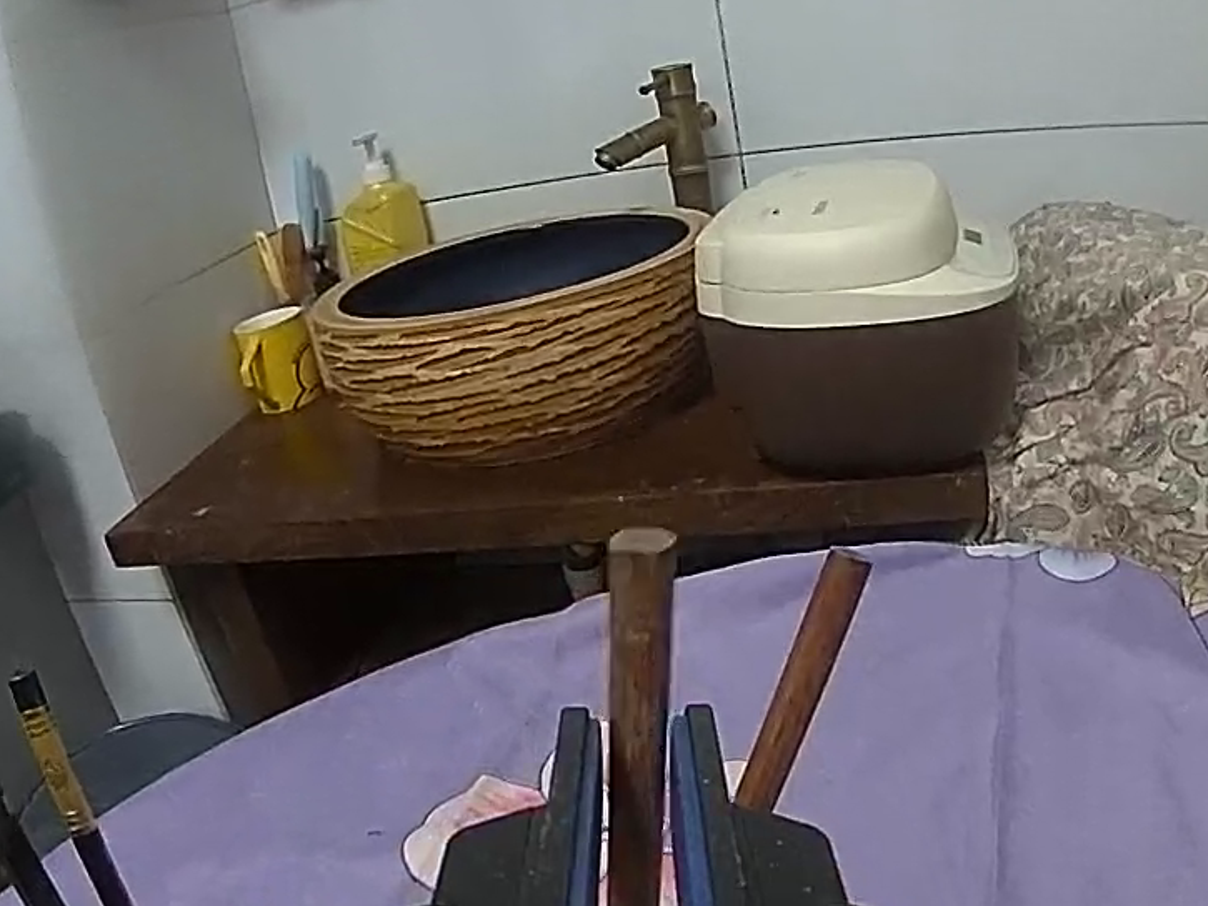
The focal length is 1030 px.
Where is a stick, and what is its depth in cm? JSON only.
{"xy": [838, 587], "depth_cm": 16.9}
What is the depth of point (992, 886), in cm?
37.1
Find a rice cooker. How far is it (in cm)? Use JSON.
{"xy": [857, 308], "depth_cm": 65.3}
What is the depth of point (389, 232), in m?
1.140
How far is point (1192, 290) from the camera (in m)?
0.650
